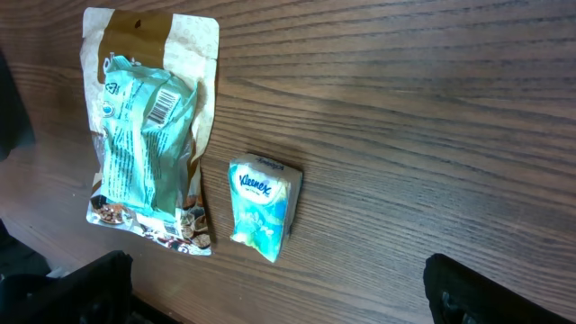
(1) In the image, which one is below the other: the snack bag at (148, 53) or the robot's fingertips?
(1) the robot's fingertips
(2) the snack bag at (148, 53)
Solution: 1
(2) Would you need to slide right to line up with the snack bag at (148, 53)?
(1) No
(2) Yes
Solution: 1
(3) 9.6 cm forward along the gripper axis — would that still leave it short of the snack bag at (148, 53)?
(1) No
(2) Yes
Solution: 2
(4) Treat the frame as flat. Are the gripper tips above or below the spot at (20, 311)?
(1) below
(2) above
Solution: 2
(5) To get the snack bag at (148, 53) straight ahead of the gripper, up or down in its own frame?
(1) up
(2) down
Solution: 1
